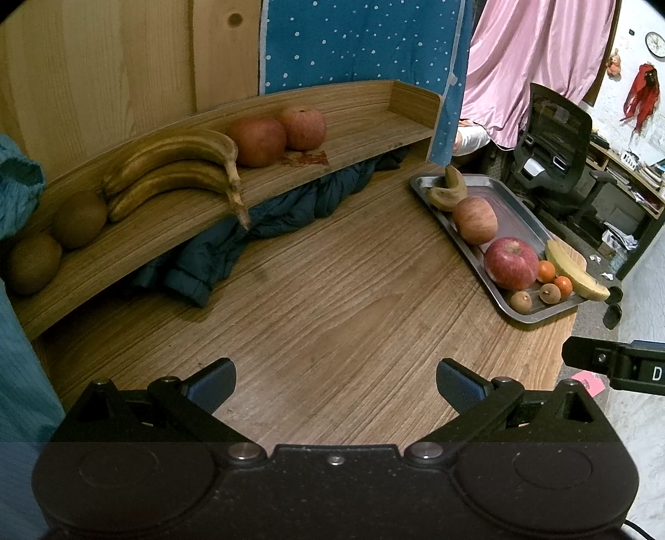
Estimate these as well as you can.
### In this picture, how far from the camera is the dark blue jacket at <258, 233>? (in centimeters) Say it as you would aloud.
thirty-five centimetres

### What distance is there between pixel <489, 108> and the wooden shelf at <353, 125>? (in centimeters) Say it as you would aloud.
two hundred centimetres

### i need the depth for the metal tray at <511, 204>
(in centimeters) Say it as you would aloud.
forty-eight centimetres

### Which is nearer to the camera, would you say: the wooden shelf at <353, 125> or pixel <192, 322>?
pixel <192, 322>

